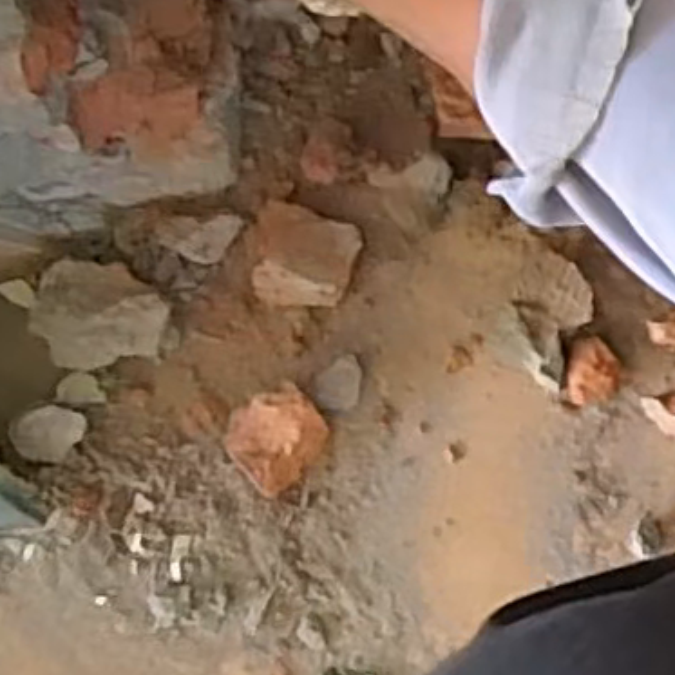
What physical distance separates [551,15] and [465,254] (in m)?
0.28

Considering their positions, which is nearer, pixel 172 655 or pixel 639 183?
pixel 639 183

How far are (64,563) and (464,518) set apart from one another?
0.18m

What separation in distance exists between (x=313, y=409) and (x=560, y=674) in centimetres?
36.1

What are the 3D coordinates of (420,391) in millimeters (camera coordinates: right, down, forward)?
(39, 25, 522)

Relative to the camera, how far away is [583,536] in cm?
49.8

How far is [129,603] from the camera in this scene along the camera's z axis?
50.6 centimetres

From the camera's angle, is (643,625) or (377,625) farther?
(377,625)

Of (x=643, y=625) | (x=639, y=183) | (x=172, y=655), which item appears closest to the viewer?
(x=643, y=625)

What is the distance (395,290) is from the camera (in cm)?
53.7

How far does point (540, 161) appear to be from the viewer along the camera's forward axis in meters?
0.28

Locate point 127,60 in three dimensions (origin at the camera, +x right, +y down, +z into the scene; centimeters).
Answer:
(-9.2, -12.1, 48.5)

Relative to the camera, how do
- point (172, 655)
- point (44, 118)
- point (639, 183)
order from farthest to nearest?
point (172, 655)
point (44, 118)
point (639, 183)

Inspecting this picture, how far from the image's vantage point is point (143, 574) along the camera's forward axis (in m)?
0.51

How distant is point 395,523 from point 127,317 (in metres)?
0.15

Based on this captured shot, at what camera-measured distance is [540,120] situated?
27.1 cm

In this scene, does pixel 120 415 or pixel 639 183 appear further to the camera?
pixel 120 415

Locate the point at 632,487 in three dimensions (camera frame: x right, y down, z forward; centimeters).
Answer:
(13.3, 6.8, 50.3)

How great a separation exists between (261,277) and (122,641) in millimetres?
172

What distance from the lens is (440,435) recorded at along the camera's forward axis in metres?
0.52

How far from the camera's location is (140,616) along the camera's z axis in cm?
50.4

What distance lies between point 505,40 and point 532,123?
0.072 feet

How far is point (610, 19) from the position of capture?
10.21 inches
